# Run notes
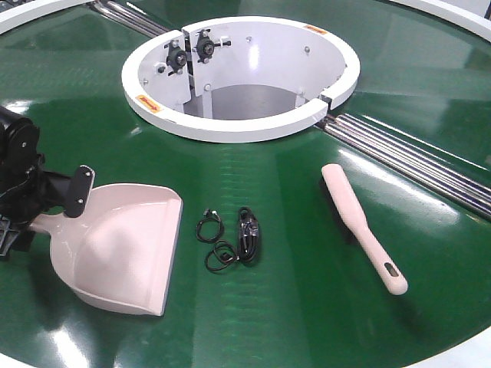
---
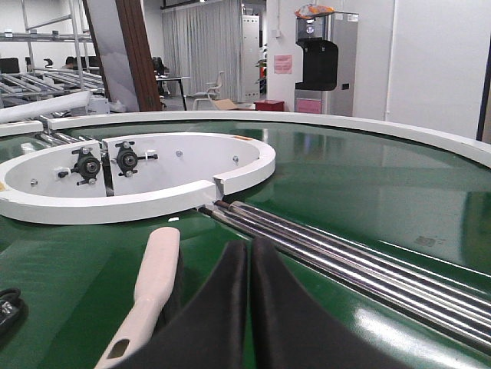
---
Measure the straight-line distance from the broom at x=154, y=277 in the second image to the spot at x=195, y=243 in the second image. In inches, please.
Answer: Around 7.5 in
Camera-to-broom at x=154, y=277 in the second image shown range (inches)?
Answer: Around 14.6 in
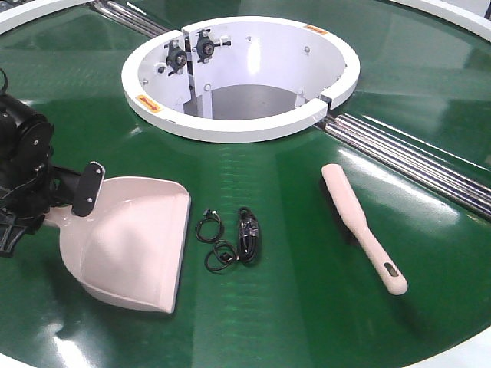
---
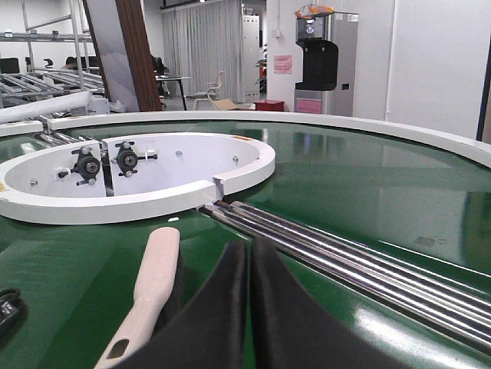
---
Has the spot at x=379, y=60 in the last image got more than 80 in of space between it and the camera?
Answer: Yes
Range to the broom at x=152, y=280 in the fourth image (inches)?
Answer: Around 14.3 in
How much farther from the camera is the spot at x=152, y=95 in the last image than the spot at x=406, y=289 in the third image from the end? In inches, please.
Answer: 64.3 in
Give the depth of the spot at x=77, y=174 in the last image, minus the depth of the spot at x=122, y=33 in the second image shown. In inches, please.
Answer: -35.4 in
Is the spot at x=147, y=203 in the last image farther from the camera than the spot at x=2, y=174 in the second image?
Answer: No
